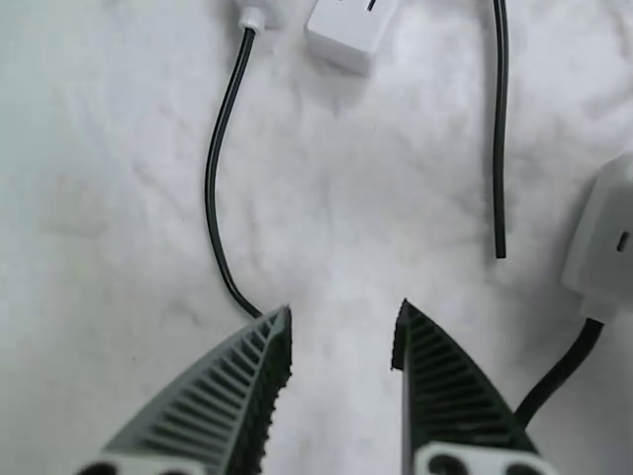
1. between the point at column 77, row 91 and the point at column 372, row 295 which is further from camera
the point at column 77, row 91
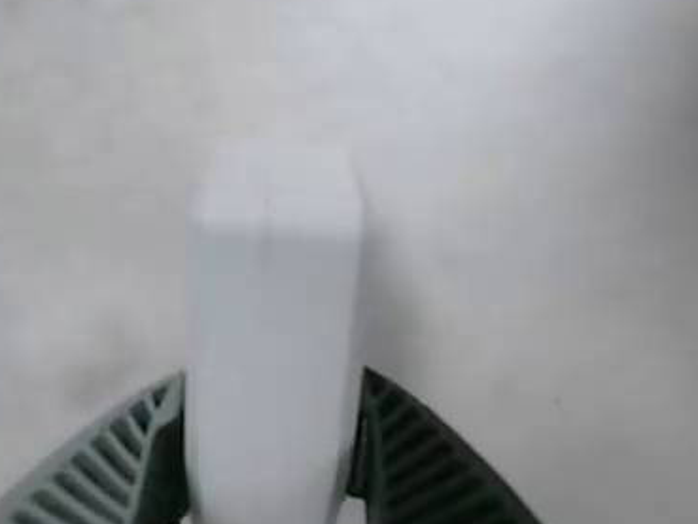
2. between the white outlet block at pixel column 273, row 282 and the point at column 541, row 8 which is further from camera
the point at column 541, row 8
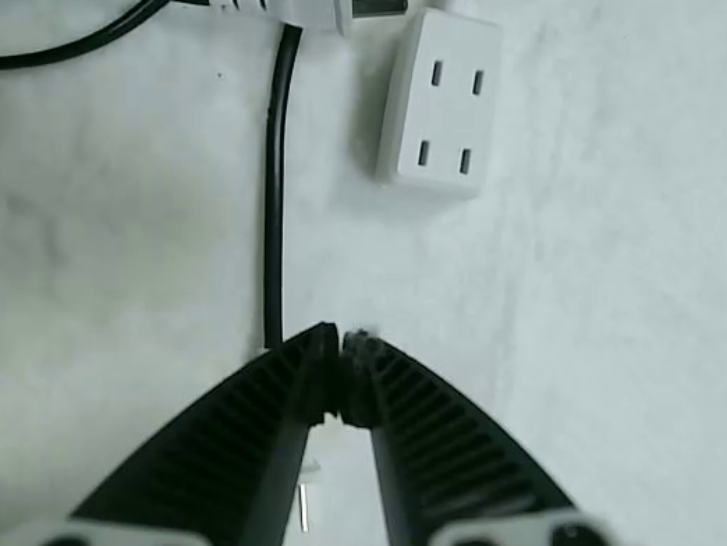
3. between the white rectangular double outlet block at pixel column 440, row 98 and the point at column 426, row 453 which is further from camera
the white rectangular double outlet block at pixel column 440, row 98
